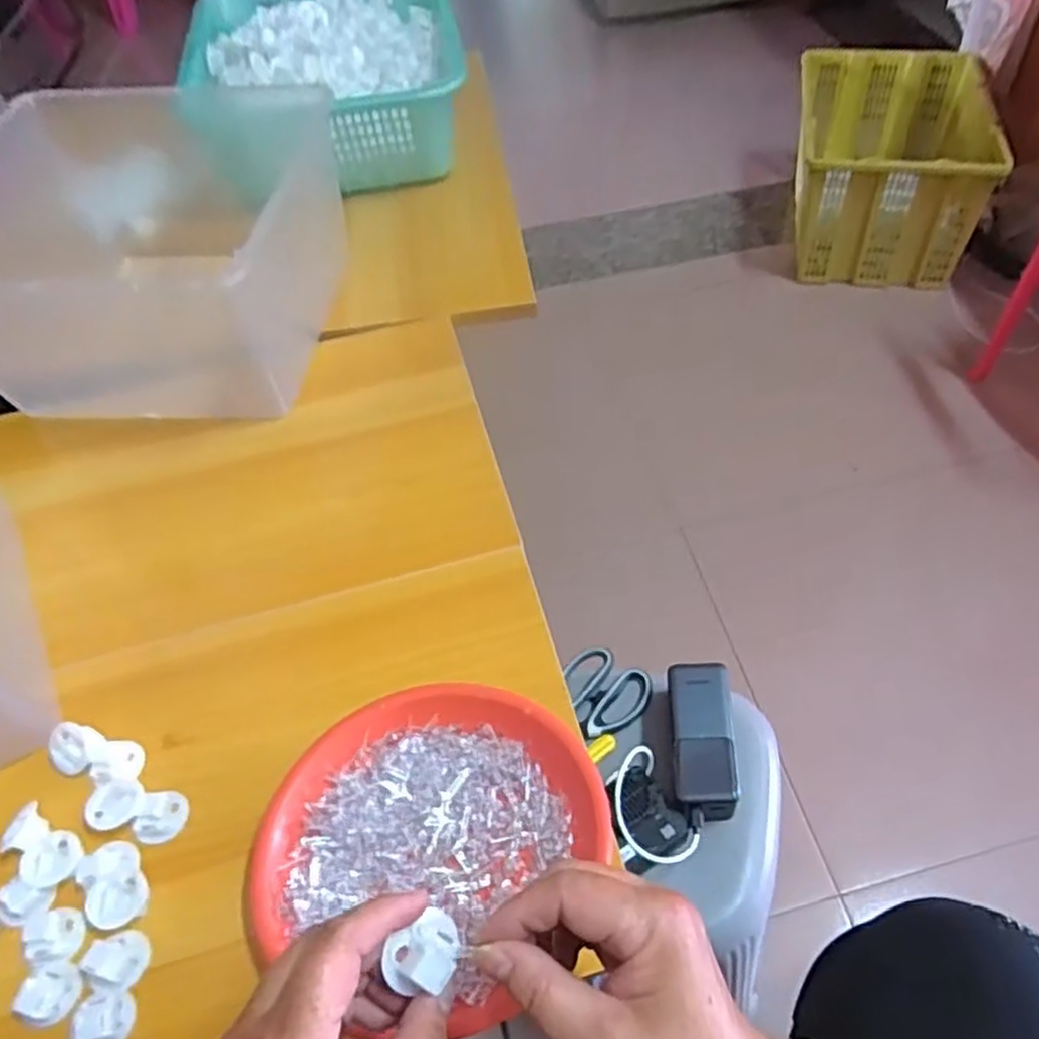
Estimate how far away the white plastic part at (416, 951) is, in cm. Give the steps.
Endpoints: (427, 906), (428, 996)
True size: about 3.5 cm
Size in the image = sqrt((428 - 427)^2 + (996 - 906)^2) = 90 px
Focal length: about 750 px
Distance = focal length * true size / size in the image = 750 * 3.5 / 90 = 29.2 cm
